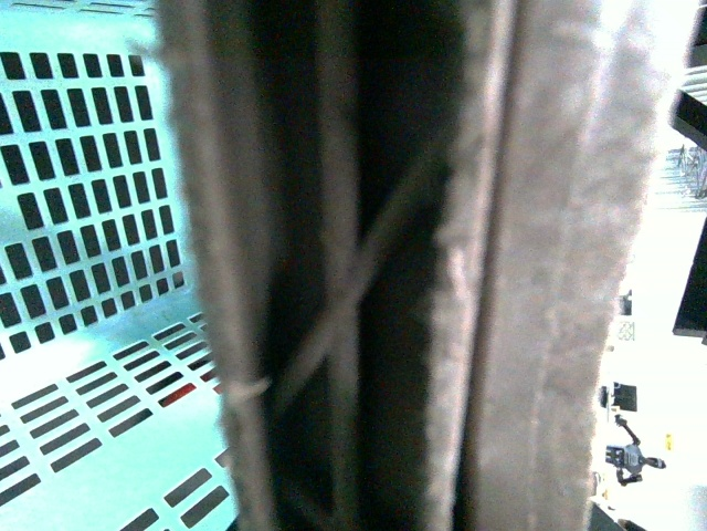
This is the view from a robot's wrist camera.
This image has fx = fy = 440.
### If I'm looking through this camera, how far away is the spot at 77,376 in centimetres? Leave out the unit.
27.6

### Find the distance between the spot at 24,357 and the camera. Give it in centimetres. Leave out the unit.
25.6

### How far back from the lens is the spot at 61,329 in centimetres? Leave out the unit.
27.3

